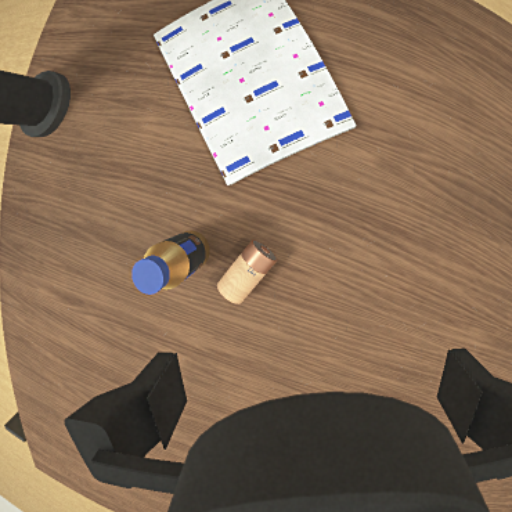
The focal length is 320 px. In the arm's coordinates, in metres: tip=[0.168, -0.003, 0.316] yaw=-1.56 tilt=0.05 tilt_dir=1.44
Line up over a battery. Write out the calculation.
Battery: pixel (247, 271)
Spot straight below the gripper: (313, 253)
Error right in the image ≈ -0.065 m
Error up in the image ≈ -0.011 m
Image right, in the arm's axes = (cos(yaw), sin(yaw)) = (cos(-1.56), sin(-1.56)) = (0.011, -1.000)
Image up, in the arm's axes = (-sin(yaw), cos(yaw)) = (1.000, 0.011)
Move = error right × image right + error up × image up = -0.065 × (0.011, -1.000) + (-0.011) × (1.000, 0.011) = (-0.012, 0.065) m
New position = tip + move = (0.168, -0.003) + (-0.012, 0.065) = (0.156, 0.062) m
Length of the move = √((-0.012)² + 0.065²) = 0.066 m
Already lined up (within 0.02 m)? 0.066 ≥ 0.02, so no
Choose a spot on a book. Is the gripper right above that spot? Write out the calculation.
Book: pixel (252, 79)
Spot straight below the gripper: (313, 253)
Error right in the image ≈ -0.058 m
Error up in the image ≈ 0.184 m
Image right, in the arm's axes = (cos(yaw), sin(yaw)) = (cos(-1.56), sin(-1.56)) = (0.011, -1.000)
Image up, in the arm's axes = (-sin(yaw), cos(yaw)) = (1.000, 0.011)
Move = error right × image right + error up × image up = -0.058 × (0.011, -1.000) + 0.184 × (1.000, 0.011) = (0.183, 0.060) m
New position = tip + move = (0.168, -0.003) + (0.183, 0.060) = (0.351, 0.057) m
Length of the move = √(0.183² + 0.060²) = 0.193 m
Lined up (within 0.02 m)? 0.193 ≥ 0.02, so no
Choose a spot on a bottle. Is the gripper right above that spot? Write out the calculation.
Bottle: pixel (170, 262)
Spot straight below the gripper: (313, 253)
Error right in the image ≈ -0.120 m
Error up in the image ≈ 0.013 m, ignoring height (the point only appears below the landing spot because of the viewpoint)
Image right, in the arm's axes = (cos(yaw), sin(yaw)) = (cos(-1.56), sin(-1.56)) = (0.011, -1.000)
Image up, in the arm's axes = (-sin(yaw), cos(yaw)) = (1.000, 0.011)
Move = error right × image right + error up × image up = -0.120 × (0.011, -1.000) + 0.013 × (1.000, 0.011) = (0.012, 0.120) m
New position = tip + move = (0.168, -0.003) + (0.012, 0.120) = (0.180, 0.117) m
Length of the move = √(0.012² + 0.120²) = 0.121 m
Lined up (within 0.02 m)? 0.121 ≥ 0.02, so no
